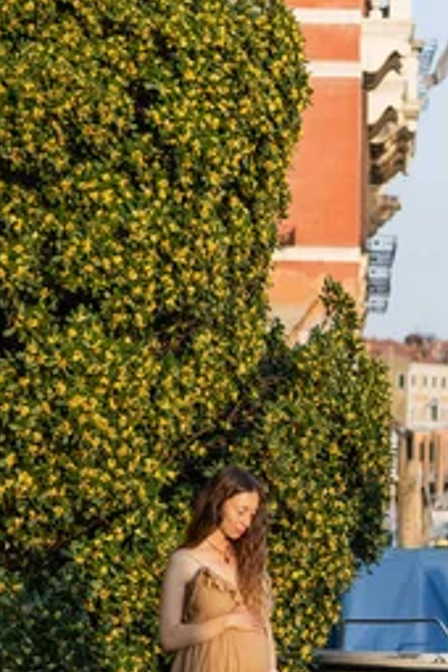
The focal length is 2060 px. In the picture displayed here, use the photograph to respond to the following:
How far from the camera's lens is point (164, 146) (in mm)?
9453

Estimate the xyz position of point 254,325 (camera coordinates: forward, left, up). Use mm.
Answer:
(9896, -146, 50)

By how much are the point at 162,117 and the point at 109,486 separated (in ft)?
5.57

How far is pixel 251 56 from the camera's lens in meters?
9.89

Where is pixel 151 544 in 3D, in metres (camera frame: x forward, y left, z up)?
(9.36, 0.33, -0.95)

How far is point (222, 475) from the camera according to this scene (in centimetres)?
633

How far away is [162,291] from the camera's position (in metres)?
9.28

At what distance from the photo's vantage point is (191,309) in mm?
9471

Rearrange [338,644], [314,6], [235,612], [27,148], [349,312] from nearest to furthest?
[235,612]
[27,148]
[349,312]
[338,644]
[314,6]

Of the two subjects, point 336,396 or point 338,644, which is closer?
point 336,396

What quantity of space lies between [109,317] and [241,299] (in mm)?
896

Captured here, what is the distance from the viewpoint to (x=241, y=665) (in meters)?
6.31

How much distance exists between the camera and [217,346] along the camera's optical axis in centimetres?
959

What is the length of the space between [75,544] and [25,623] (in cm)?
41

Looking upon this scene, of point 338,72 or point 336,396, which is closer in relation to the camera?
point 336,396

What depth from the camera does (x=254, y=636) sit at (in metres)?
6.35

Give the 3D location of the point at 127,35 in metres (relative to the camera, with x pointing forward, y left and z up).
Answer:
(9.51, 0.44, 1.38)

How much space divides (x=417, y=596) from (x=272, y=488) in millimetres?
4041

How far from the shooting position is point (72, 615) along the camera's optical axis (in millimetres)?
9226

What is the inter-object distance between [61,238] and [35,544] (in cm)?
136

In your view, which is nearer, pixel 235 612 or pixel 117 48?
pixel 235 612

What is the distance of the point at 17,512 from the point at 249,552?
2716 mm

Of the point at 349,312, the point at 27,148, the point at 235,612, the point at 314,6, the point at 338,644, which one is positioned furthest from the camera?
the point at 314,6
